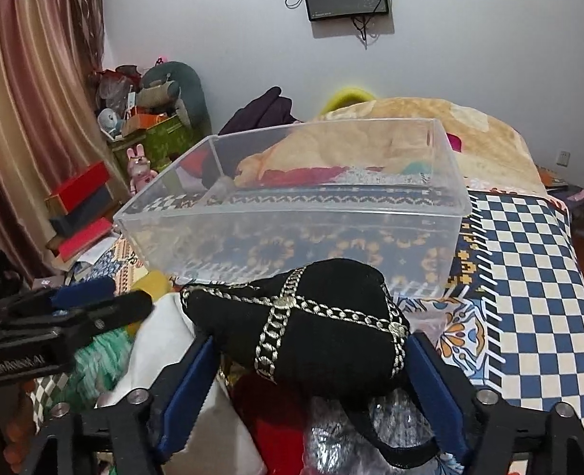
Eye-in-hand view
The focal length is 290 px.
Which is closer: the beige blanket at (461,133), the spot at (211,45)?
The beige blanket at (461,133), it seems.

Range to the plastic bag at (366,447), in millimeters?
That's 100 mm.

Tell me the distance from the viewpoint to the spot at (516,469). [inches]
Around 3.0 in.

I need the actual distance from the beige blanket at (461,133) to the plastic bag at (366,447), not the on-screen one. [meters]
Roughly 0.771 m in a straight line.

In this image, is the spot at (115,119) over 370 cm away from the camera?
no

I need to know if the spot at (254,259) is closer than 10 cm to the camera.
no

